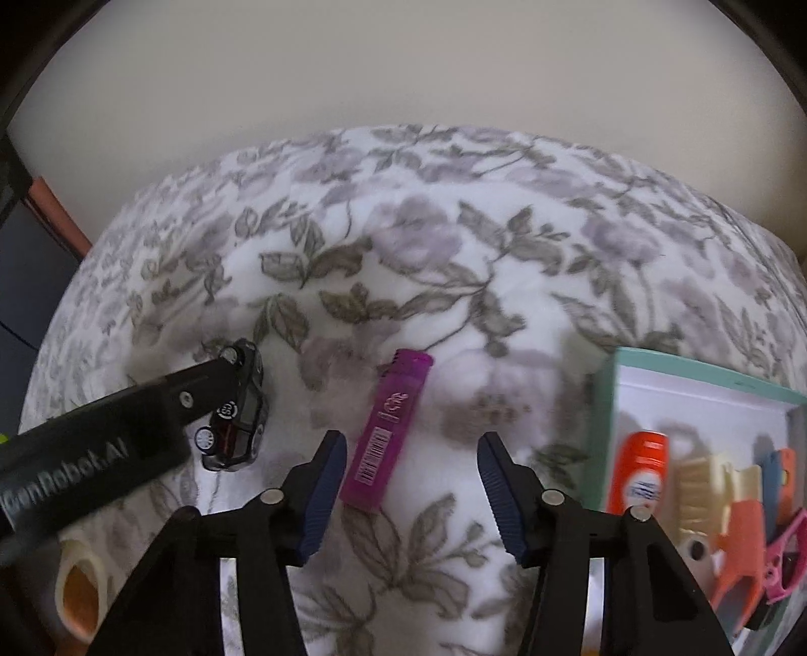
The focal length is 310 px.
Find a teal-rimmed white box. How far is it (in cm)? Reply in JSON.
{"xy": [662, 383], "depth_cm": 12.9}
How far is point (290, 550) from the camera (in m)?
0.060
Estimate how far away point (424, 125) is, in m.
0.276
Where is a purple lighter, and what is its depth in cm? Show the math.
Location: (402, 383)
Opposite edges: (367, 421), (405, 435)
Span in pixels = sqrt((405 - 367)**2 + (435 - 421)**2) = 40 px
Real span ~ 1.9 cm
Depth = focal length * real span / span in pixels = 310 * 1.9 / 40 = 14.7 cm
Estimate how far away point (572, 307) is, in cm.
16.3
